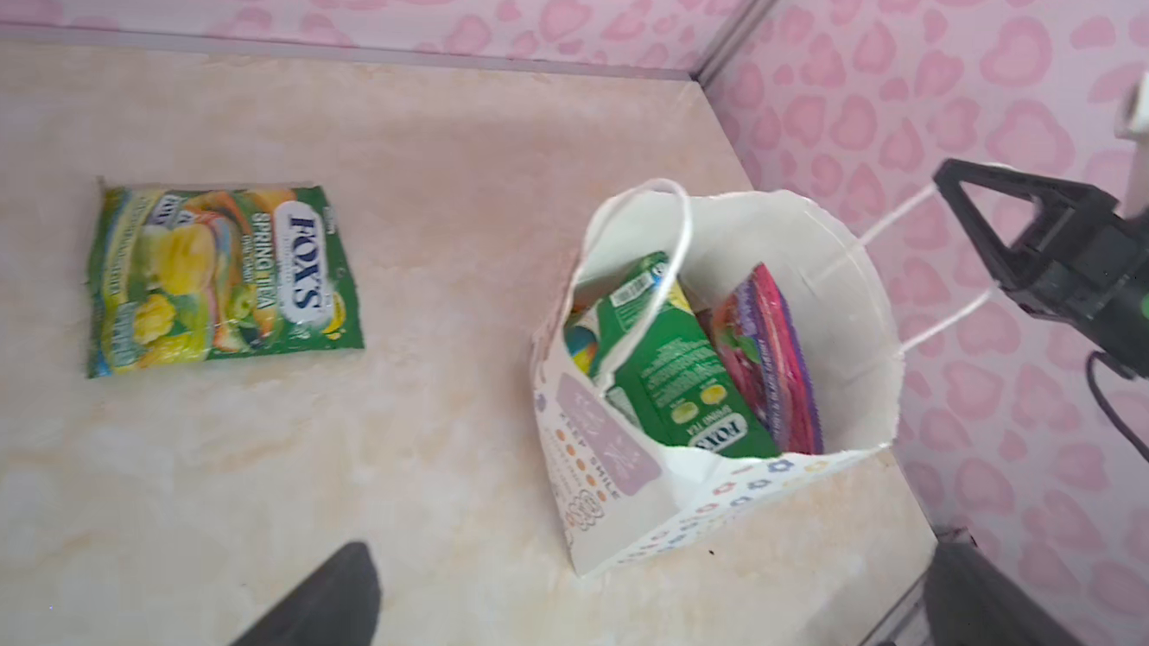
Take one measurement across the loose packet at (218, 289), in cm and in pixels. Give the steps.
Actual span ≈ 12.3 cm
Opposite edges: (211, 189), (224, 359)
Apparent span = √((224 − 211)² + (359 − 189)²) = 170 px
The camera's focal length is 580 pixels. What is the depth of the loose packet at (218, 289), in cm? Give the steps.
Depth = focal length × actual span ÷ apparent span = 580 × 12.3 ÷ 170 = 42.0 cm
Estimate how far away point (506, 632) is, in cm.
43.3
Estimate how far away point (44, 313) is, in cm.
38.4
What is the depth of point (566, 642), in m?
0.452
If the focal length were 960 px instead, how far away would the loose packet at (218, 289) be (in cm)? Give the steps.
Depth = focal length × actual span ÷ apparent span = 960 × 12.3 ÷ 170 = 69.5 cm
